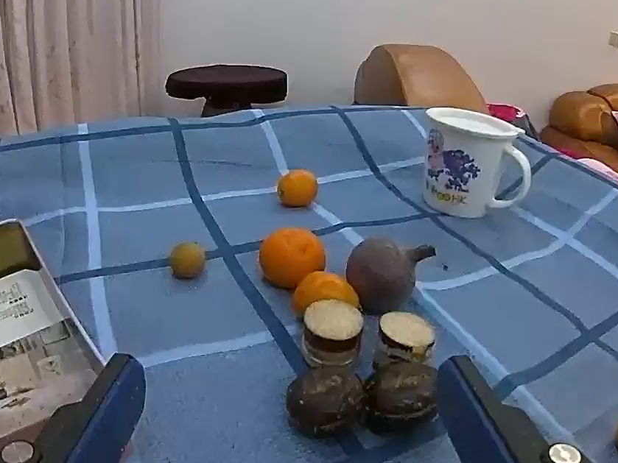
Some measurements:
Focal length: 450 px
In this photo, the way the white enamel mug must go, left or right, to reach the dark brown round fruit seen at (325, 395) is left.
the white enamel mug is the destination; in depth from the camera, the dark brown round fruit seen at (325, 395) goes farther
Toward the white enamel mug, the dark brown round fruit seen at (325, 395) must move in the image in this vertical direction: up.
